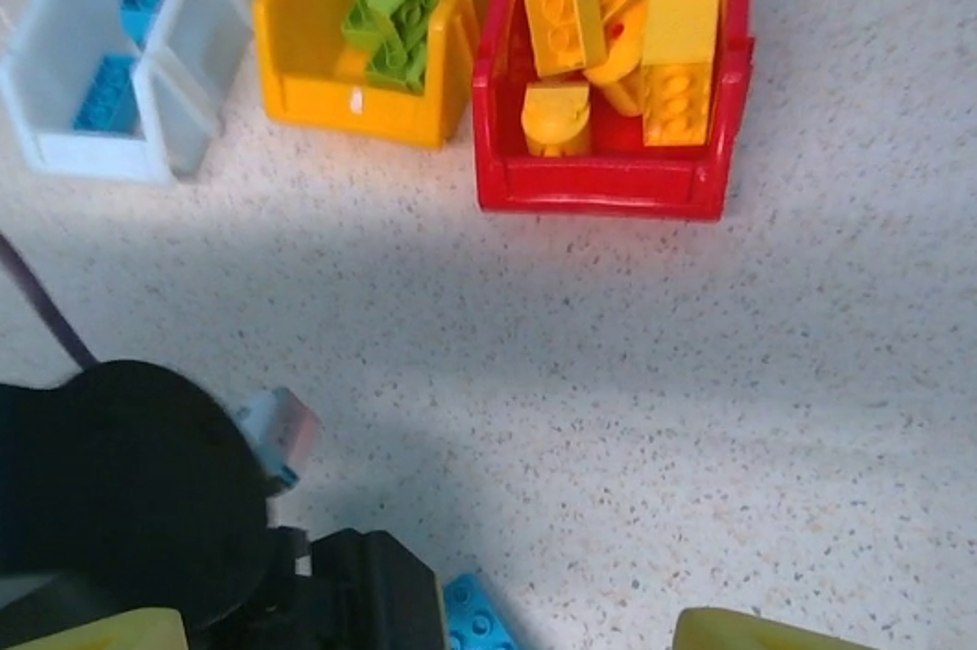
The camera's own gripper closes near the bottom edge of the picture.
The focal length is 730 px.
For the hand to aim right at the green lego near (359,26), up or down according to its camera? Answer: up
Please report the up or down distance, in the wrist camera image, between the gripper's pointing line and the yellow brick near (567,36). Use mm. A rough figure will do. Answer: 65 millimetres up
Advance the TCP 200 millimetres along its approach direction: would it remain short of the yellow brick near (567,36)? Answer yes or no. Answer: yes
